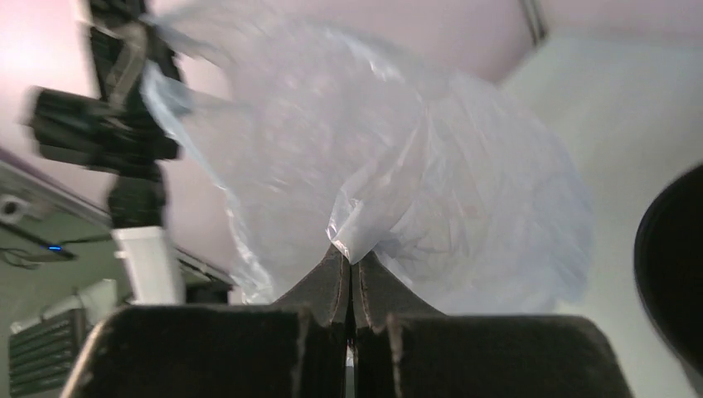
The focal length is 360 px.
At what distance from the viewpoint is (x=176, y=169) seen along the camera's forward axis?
2.383ft

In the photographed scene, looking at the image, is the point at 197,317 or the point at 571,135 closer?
the point at 197,317

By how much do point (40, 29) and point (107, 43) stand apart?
43.9 centimetres

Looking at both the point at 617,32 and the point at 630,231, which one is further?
the point at 617,32

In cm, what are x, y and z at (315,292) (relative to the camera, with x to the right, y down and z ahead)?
(-0.9, 2.2, 8.5)

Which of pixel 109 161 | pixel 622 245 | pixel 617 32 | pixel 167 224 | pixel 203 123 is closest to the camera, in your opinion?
pixel 203 123

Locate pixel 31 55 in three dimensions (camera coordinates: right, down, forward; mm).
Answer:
(-546, -244, 600)

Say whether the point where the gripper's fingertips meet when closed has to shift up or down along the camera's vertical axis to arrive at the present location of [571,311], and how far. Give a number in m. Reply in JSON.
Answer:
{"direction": "down", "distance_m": 0.153}

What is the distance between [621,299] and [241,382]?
2.072 feet

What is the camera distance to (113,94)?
31.9cm

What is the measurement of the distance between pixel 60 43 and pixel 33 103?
0.370 m

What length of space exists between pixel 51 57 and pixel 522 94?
3.110 ft

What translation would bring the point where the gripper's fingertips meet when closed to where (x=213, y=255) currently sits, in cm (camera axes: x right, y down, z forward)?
(-33.8, 12.0, 70.9)

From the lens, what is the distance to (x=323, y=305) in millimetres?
76

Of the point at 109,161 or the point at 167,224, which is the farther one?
the point at 167,224

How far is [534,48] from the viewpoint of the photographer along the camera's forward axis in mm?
976

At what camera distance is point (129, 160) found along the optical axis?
39.1 centimetres

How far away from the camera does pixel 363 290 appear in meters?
0.086

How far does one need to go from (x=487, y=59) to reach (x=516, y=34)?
0.103 metres

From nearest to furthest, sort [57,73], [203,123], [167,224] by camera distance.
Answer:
[203,123] < [167,224] < [57,73]

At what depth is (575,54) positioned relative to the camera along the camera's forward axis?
810mm

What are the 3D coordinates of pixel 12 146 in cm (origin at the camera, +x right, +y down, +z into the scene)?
(-62.8, -9.7, 65.0)

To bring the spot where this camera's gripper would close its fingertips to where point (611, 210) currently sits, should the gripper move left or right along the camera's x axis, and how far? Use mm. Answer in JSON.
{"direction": "right", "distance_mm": 424}

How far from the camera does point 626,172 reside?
1.970ft

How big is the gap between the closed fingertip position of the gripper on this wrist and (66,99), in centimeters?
36.9

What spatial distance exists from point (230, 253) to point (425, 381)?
35.74 inches

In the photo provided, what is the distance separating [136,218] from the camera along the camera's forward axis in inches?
16.38
